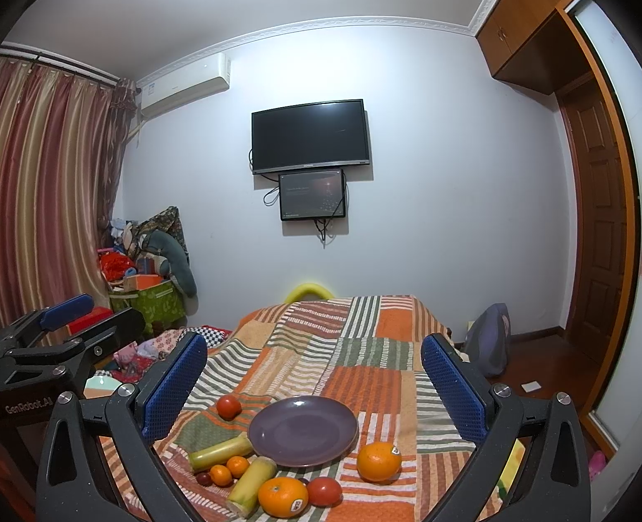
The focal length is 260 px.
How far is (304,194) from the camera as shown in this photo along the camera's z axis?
4.798 ft

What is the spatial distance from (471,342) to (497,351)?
0.625 ft

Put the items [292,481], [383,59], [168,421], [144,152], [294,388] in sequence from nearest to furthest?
[168,421]
[292,481]
[294,388]
[383,59]
[144,152]

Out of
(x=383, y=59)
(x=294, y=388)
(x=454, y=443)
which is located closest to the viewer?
(x=454, y=443)

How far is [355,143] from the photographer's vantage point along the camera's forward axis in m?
1.39

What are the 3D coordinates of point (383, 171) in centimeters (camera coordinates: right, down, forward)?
(37.8, -54.0, 145.4)

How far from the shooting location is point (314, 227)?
1563 mm

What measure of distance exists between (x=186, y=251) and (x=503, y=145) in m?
2.40

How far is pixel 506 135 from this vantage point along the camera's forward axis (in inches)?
50.16

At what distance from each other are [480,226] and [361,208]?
0.80 metres

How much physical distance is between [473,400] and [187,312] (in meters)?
2.07

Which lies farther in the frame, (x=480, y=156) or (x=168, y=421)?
(x=480, y=156)

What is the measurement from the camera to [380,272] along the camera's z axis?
1.55 m

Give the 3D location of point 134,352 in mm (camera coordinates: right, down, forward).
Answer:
(-841, 412, 875)

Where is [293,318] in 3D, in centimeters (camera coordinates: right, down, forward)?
(-8.7, 18.2, 80.2)

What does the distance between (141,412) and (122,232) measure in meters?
2.13

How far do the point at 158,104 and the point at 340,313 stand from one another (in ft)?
6.89

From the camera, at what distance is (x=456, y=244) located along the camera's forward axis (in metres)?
1.45

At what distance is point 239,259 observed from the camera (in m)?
1.66

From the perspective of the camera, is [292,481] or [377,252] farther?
[377,252]

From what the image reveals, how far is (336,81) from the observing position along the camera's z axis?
54.87 inches

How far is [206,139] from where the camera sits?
1.57m

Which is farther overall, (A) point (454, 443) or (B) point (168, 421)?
(A) point (454, 443)
